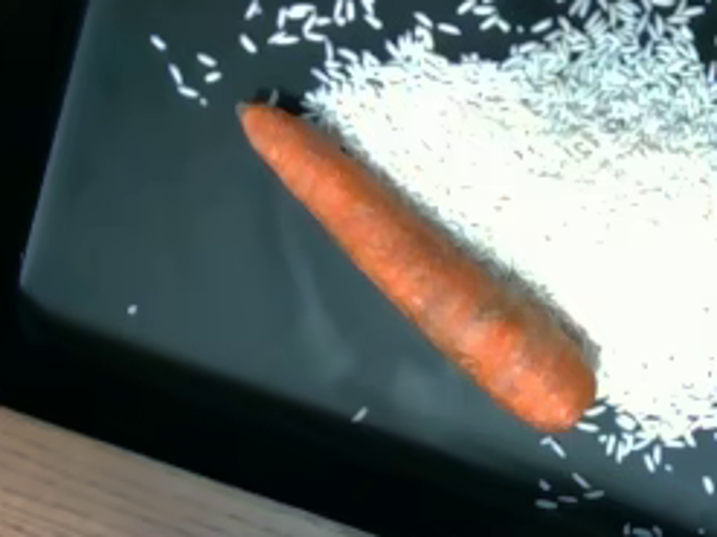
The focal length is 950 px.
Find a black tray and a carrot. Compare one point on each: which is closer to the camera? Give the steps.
Black tray: pixel (155, 375), depth ≈ 30.5 cm
Carrot: pixel (503, 338), depth ≈ 26.5 cm
Comparison: 26.5 < 30.5
Closer to the camera: carrot
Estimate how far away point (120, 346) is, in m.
0.30
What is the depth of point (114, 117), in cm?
29.3
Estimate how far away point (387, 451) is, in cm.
30.1
